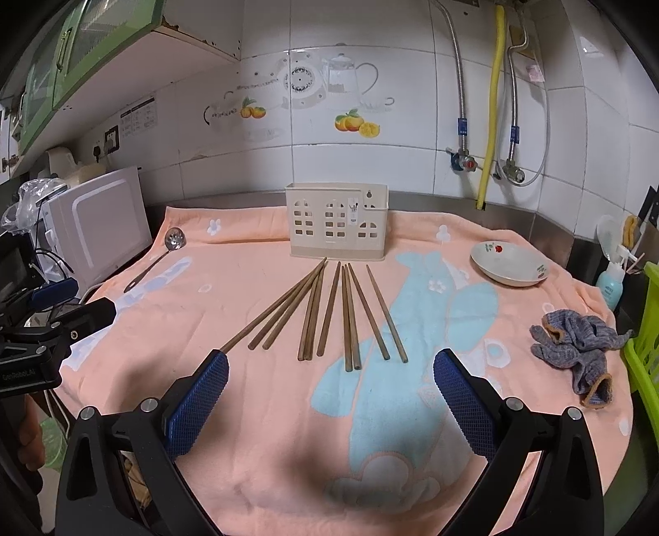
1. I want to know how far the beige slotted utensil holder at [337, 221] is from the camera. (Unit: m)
0.460 metres
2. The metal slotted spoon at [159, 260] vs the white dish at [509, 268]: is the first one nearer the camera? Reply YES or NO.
NO
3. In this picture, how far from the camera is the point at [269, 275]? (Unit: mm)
448 millimetres
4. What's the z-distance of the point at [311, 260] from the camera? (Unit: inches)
19.6 inches
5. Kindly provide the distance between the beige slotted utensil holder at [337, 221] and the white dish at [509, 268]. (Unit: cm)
37.8 centimetres
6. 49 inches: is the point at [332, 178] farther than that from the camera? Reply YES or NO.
NO
